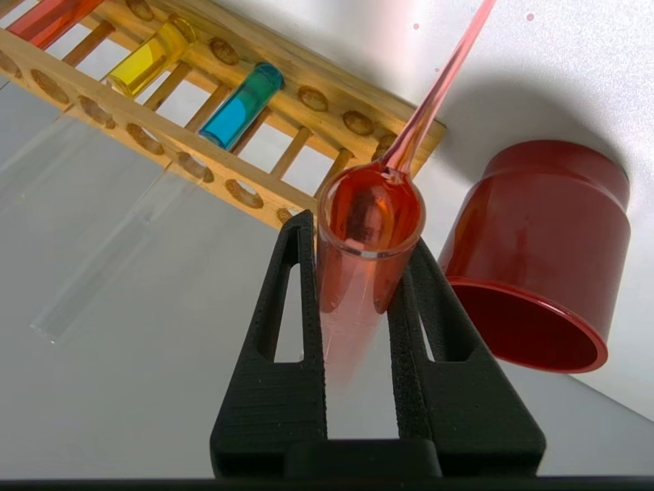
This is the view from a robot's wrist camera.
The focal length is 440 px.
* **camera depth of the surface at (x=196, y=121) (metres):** 0.26
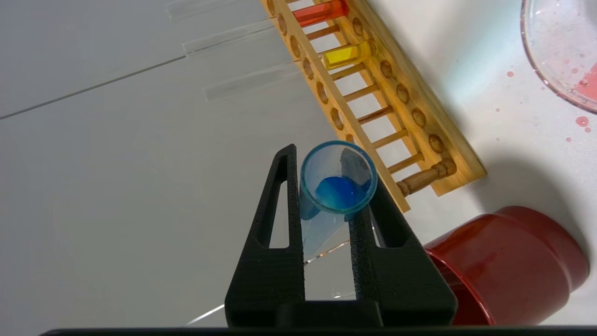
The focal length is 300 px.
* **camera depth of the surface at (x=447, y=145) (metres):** 0.26
